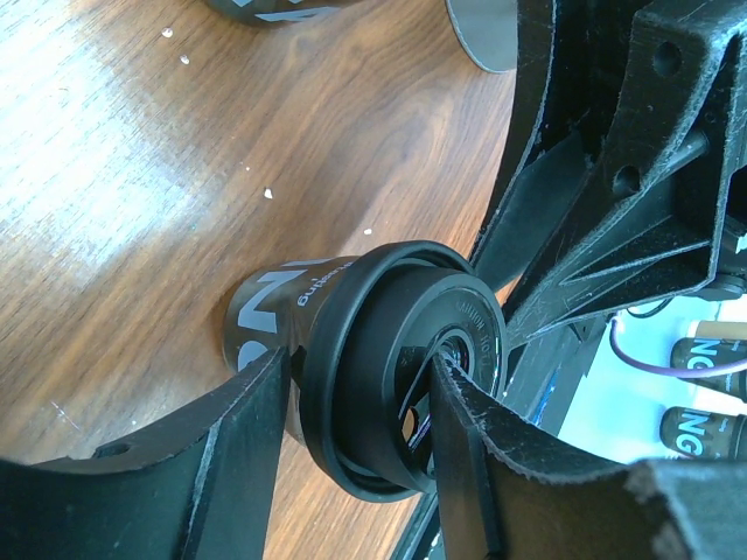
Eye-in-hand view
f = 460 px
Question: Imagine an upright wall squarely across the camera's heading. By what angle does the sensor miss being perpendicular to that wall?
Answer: 42 degrees

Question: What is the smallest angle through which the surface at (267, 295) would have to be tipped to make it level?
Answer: 82 degrees

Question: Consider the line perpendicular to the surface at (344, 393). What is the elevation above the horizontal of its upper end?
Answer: 19 degrees

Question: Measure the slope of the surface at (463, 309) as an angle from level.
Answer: 9 degrees

